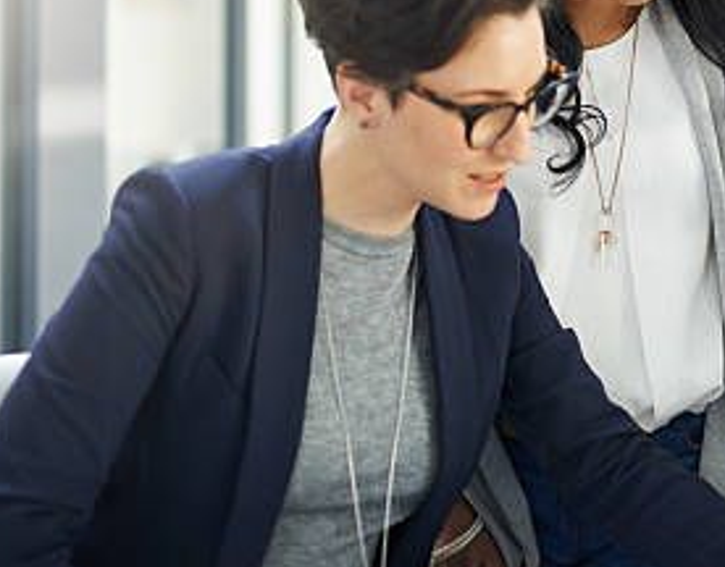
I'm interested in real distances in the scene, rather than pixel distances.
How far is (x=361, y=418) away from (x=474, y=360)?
125 millimetres

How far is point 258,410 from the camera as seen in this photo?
181 cm

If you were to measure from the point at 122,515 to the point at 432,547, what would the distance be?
29 centimetres

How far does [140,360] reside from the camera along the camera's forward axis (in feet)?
5.73

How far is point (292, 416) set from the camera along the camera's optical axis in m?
1.82

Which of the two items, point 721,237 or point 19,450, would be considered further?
point 721,237

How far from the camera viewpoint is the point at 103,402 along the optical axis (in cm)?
172

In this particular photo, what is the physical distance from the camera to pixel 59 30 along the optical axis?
3472 millimetres

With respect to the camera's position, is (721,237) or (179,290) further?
(721,237)

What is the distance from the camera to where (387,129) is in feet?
5.90

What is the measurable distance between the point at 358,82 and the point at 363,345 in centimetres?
24

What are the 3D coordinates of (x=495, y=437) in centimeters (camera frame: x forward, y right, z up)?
(216, 13, -15)

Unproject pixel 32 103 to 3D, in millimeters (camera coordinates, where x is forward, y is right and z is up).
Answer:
(3439, -523, 287)

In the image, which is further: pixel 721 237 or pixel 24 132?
pixel 24 132

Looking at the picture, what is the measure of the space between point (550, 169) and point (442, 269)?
1.17 feet

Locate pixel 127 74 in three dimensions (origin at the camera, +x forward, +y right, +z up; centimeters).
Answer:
(415, -45, 40)

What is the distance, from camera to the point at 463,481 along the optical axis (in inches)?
77.3

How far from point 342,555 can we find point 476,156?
0.41 m

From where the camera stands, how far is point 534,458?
2.12 meters

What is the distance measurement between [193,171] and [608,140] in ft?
2.03

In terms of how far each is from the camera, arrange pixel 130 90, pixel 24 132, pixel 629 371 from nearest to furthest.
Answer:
pixel 629 371 < pixel 24 132 < pixel 130 90

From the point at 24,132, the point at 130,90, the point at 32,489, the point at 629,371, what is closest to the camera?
the point at 32,489

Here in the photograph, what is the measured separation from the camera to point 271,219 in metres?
1.84
